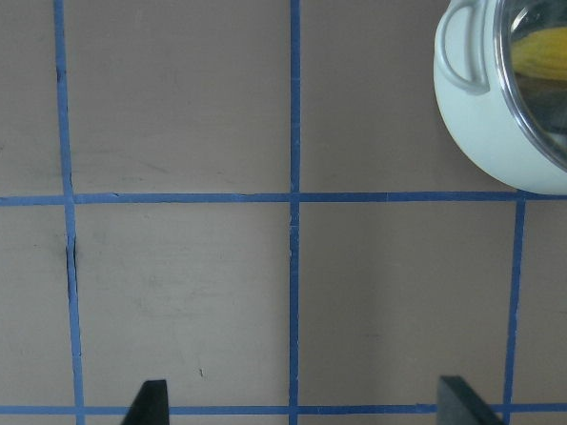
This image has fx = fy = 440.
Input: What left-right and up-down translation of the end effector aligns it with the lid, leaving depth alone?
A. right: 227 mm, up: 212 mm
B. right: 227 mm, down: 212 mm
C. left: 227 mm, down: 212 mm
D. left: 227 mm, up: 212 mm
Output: A. right: 227 mm, up: 212 mm
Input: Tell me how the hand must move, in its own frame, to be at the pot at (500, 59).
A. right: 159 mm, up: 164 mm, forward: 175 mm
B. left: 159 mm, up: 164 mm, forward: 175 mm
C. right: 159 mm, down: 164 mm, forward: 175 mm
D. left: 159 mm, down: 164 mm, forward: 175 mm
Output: A. right: 159 mm, up: 164 mm, forward: 175 mm
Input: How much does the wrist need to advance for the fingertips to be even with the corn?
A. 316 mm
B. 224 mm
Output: B. 224 mm
